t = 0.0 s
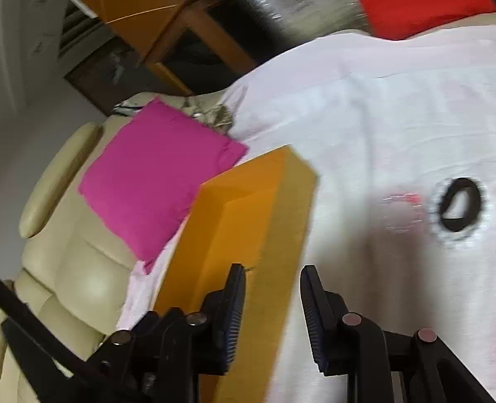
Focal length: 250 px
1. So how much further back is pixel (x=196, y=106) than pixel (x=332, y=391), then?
66.0 cm.
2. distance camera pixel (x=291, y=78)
54.4 cm.
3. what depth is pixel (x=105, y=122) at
91.8 cm.
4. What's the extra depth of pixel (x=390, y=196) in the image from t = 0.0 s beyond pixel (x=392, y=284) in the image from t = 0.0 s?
4.9 cm.
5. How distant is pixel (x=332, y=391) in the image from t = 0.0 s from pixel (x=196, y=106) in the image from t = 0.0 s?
85.0 cm.
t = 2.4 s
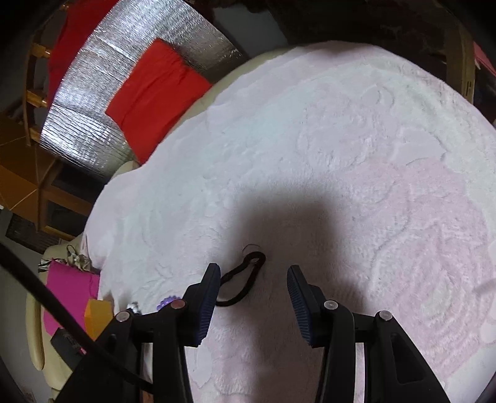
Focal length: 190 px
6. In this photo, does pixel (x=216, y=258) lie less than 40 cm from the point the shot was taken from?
Yes.
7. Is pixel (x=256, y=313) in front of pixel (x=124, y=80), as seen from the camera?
Yes.
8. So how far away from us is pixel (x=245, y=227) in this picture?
18.3 cm.
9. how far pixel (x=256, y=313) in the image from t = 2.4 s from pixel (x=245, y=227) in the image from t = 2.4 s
8.1 cm.
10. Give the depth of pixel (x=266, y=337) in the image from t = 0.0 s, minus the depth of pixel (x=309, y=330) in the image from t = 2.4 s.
14.5 cm.
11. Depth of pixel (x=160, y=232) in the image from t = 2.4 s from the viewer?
27.2 cm.
